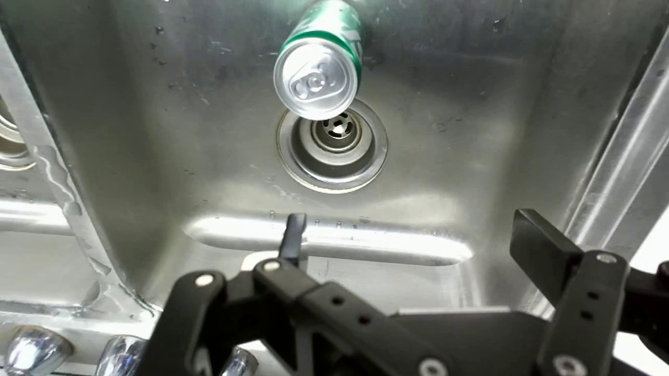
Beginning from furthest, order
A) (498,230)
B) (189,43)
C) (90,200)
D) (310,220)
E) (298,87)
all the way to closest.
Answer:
(310,220) > (498,230) > (189,43) > (90,200) > (298,87)

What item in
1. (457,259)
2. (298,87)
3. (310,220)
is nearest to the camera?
(298,87)

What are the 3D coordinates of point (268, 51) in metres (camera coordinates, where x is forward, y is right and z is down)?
(0.340, -0.062, -0.118)

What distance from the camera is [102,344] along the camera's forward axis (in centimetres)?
40.6

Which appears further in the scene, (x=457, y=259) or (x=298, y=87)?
(x=457, y=259)

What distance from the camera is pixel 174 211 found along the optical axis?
42.5cm

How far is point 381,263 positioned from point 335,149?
5.43 inches

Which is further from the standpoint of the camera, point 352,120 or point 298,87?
point 352,120

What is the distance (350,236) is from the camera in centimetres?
43.5

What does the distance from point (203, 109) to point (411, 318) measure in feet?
1.120

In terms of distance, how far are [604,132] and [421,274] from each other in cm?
23.9

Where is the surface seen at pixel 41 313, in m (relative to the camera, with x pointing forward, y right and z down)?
(0.394, -0.306, 0.134)

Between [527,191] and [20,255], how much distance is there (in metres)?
0.531

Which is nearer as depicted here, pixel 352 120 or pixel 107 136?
pixel 107 136

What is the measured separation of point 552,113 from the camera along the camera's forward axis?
28.2cm

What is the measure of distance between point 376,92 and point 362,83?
15 millimetres

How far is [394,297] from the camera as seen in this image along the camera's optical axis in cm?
40.2

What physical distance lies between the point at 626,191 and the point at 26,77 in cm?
38.2

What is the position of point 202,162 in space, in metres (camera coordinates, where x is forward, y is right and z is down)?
(0.414, -0.147, -0.023)

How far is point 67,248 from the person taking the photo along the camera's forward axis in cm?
43.2

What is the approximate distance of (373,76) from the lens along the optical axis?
34.5cm

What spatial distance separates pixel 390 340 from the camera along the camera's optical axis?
0.075 m

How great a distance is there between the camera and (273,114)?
14.97 inches
